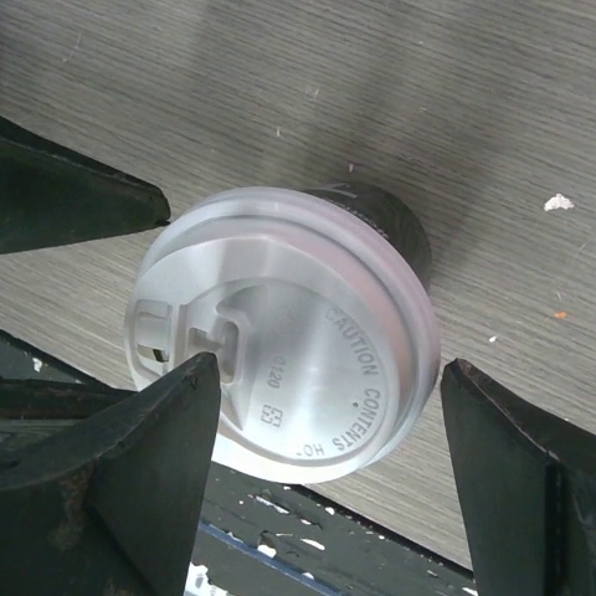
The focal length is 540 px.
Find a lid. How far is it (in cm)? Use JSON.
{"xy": [276, 288], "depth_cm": 13.0}
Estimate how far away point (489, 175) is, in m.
0.209
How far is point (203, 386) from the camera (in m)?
0.132
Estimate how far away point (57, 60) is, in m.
0.245
